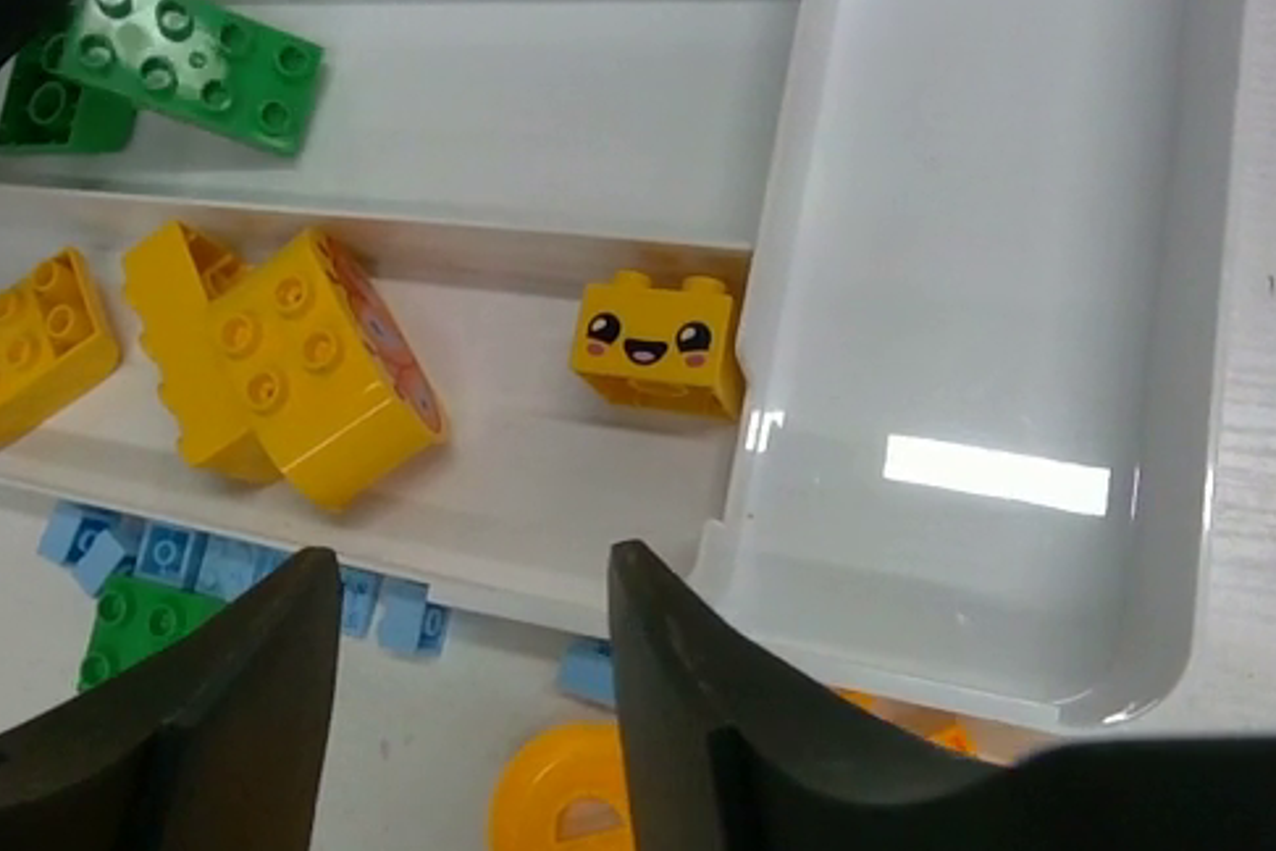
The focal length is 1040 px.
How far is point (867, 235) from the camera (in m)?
0.235
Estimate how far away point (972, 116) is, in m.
0.232
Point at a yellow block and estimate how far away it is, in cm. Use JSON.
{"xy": [35, 348], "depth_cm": 28.4}
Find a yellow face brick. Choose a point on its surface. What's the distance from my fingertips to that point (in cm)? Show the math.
Where the fingertips would meet: pixel (473, 567), depth ≈ 14.9 cm
Yellow face brick: pixel (652, 348), depth ≈ 21.1 cm
Ahead = object depth - fingertip depth = 21.1 - 14.9 = 6.2 cm
Right of the fingertips ≈ 3.4 cm
Down from the fingertips ≈ -3.6 cm
Straight-line distance = sqrt(ahead^2 + right^2 + down^2) = sqrt(6.2^2 + 3.4^2 + (-3.6)^2) = 7.9 cm
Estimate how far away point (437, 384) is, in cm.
26.3
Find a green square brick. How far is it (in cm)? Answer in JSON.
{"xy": [51, 116], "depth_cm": 30.7}
